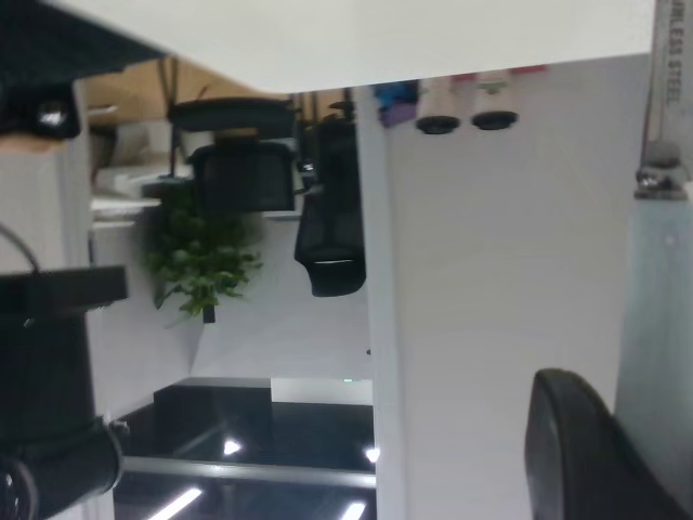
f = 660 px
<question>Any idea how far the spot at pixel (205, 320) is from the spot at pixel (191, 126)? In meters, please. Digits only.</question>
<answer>1.11</answer>
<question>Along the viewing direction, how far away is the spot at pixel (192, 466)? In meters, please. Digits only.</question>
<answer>3.36</answer>
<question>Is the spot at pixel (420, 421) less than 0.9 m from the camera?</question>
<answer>no</answer>
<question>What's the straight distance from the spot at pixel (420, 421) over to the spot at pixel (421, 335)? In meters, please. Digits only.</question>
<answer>0.22</answer>
